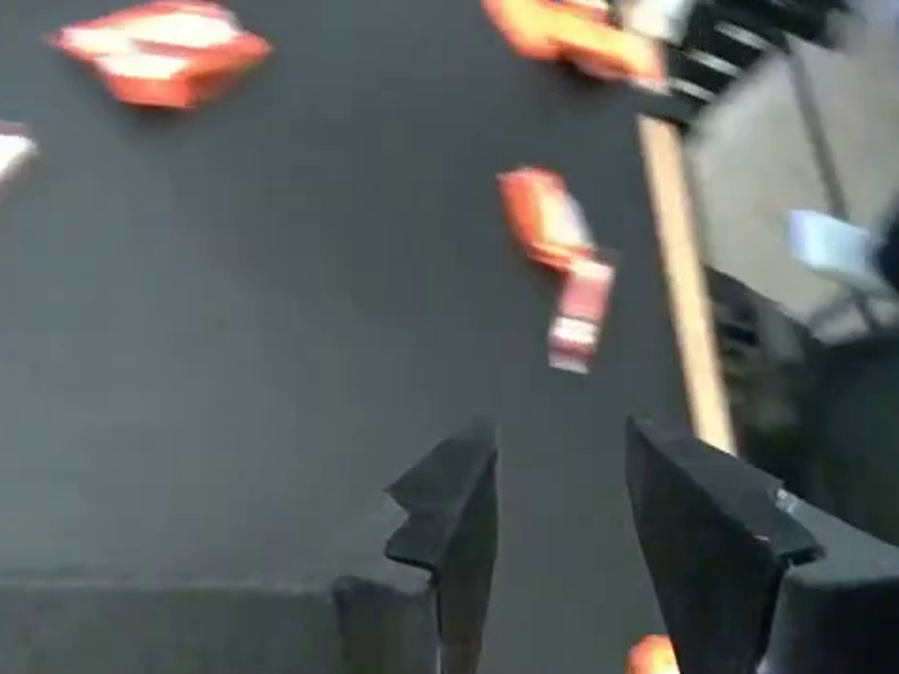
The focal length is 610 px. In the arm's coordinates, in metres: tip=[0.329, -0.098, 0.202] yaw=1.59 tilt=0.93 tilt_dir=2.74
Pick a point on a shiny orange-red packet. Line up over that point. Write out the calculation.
Shiny orange-red packet: pixel (172, 50)
Where the gripper would land: (311, 574)
Error right in the picture ≈ -0.111 m
Error up in the picture ≈ 0.233 m
Picture right, in the arm's axes = (cos(yaw), sin(yaw)) = (cos(1.59), sin(1.59)) = (-0.019, 1.000)
Picture up, in the arm's axes = (-sin(yaw), cos(yaw)) = (-1.000, -0.019)
Move = error right × picture right + error up × picture up = -0.111 × (-0.019, 1.000) + 0.233 × (-1.000, -0.019) = (-0.231, -0.115) m
Goal = tip + move = (0.329, -0.098) + (-0.231, -0.115) = (0.098, -0.213) m
Length of the move = √((-0.231)² + (-0.115)²) = 0.258 m
Lined up before moving (within 0.02 m)? 0.258 ≥ 0.02, so no
